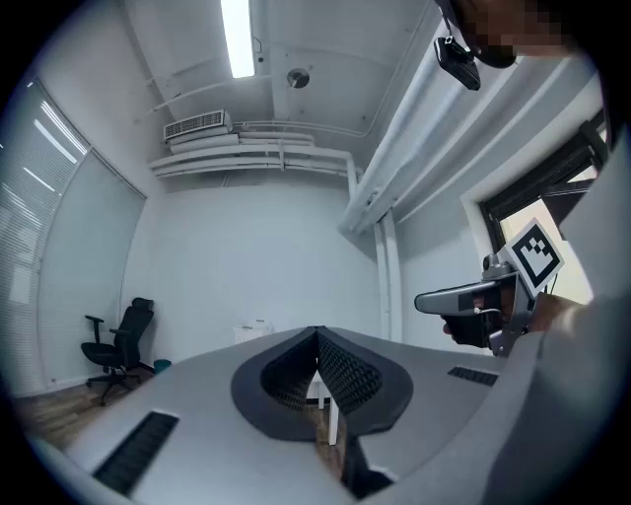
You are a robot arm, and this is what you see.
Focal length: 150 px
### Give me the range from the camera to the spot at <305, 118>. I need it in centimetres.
151.4 cm

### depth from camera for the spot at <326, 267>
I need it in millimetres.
1649 mm

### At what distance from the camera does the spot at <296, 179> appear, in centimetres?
195.2 cm

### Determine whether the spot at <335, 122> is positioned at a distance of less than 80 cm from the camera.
no

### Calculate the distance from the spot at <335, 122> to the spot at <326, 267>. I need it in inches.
74.2 in

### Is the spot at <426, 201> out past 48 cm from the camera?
yes

